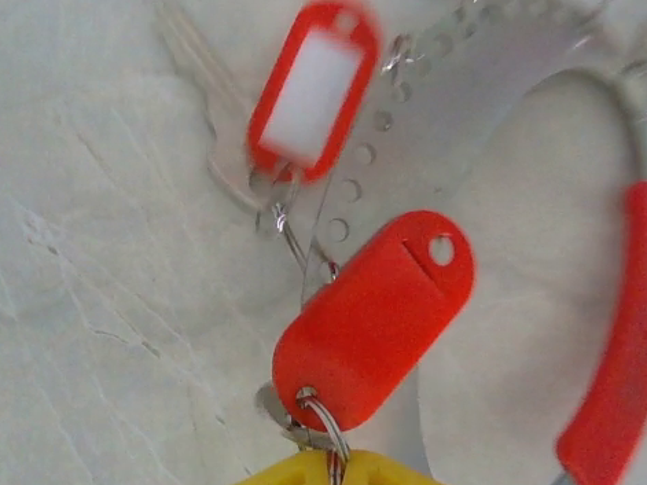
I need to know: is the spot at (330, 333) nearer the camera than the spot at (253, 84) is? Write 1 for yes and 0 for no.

1

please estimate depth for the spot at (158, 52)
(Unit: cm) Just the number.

13.2

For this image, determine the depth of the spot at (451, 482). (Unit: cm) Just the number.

13.2

